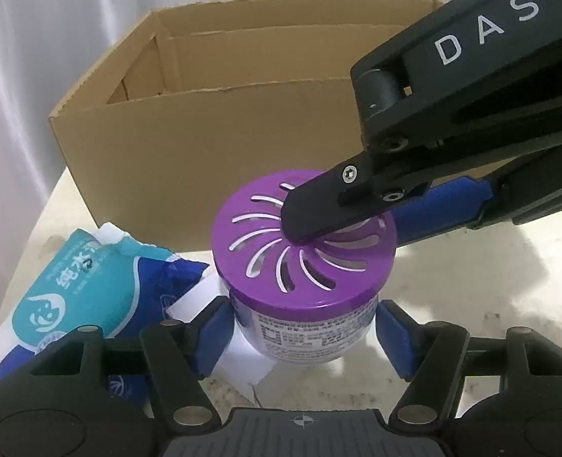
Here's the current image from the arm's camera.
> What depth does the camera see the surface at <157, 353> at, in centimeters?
Looks like 8.5 cm.
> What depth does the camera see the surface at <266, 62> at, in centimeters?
Looks like 37.3 cm.
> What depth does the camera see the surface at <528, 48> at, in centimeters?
Looks like 4.7 cm.
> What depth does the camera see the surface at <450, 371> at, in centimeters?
Looks like 7.4 cm.
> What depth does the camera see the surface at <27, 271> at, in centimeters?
Looks like 24.8 cm.
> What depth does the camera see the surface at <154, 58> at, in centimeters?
Looks like 32.4 cm.
